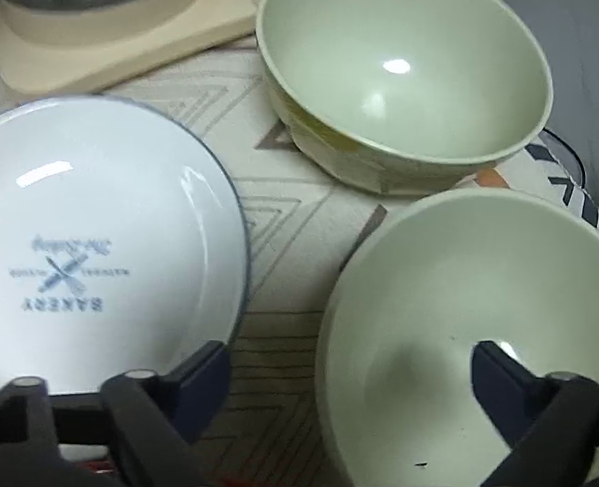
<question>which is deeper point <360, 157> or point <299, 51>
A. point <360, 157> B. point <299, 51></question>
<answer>B</answer>
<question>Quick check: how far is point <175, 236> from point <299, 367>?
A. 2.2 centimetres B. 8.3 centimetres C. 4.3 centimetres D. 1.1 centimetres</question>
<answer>B</answer>
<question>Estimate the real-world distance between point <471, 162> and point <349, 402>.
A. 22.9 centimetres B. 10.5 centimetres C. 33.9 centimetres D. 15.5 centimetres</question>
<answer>B</answer>
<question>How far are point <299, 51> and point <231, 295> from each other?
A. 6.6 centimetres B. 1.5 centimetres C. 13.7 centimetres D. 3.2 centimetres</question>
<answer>C</answer>
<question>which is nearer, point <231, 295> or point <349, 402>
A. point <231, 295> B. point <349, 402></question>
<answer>B</answer>
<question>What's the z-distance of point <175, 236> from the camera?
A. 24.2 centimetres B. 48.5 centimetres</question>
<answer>A</answer>
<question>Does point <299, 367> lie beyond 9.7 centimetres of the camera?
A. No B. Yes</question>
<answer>B</answer>
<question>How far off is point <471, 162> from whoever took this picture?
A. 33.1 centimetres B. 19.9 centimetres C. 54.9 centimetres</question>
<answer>B</answer>
